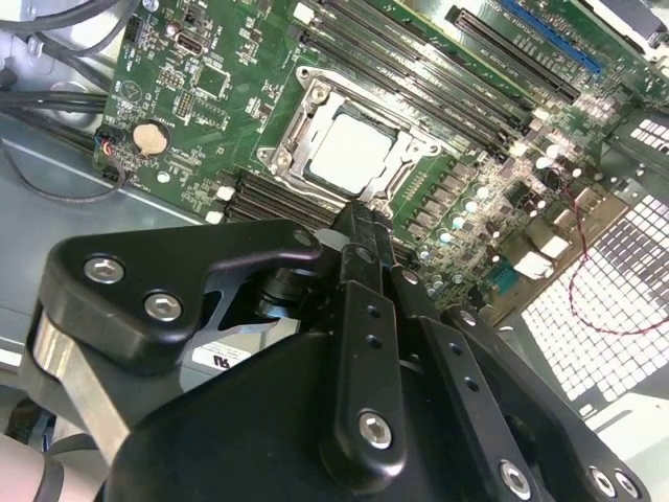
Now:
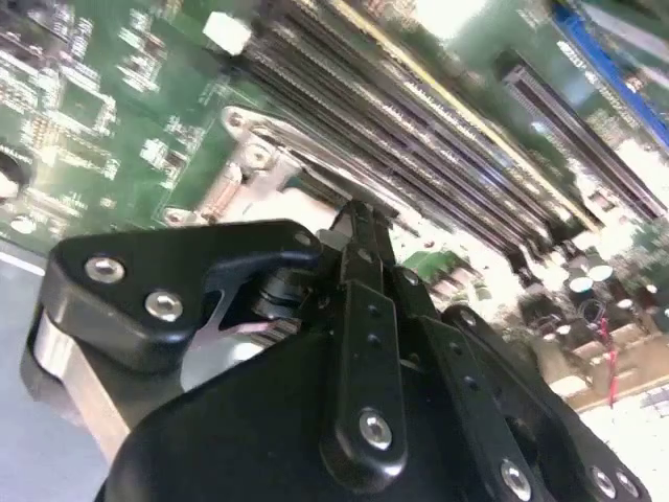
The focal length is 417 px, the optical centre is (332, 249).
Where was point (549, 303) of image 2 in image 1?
[526, 188]
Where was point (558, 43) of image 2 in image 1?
out of view
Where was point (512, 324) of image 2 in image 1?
[506, 214]
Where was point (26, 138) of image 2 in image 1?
[176, 109]
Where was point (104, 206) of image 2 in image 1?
[218, 154]
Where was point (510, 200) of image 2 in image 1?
[480, 107]
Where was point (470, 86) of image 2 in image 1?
[439, 32]
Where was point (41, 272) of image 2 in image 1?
[172, 213]
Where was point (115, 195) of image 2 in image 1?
[226, 143]
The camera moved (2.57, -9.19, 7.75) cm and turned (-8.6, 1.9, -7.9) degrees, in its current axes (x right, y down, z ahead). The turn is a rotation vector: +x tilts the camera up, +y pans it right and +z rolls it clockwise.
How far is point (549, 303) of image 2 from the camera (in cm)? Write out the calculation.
In image 1: (526, 188)
Lens distortion: small
Without the rotation = (526, 188) rotated by (8.6, -1.9, 7.9) degrees = (526, 151)
Shift in y = 151 − 303 = -152 px
Pixels from centre = 151 − 249 = -98 px
Depth = (focal length × move down − pixels from centre × move ahead) / shift = (417 × (-9.19) − (-98) × 7.75) / (-152) = (-3832.23 − (-759.5)) / (-152) = -3072.73 / (-152) = 20.2 cm
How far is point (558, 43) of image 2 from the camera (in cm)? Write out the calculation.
In image 1: out of view, so can't triangulate
Estimated depth ≈ 12.3 cm
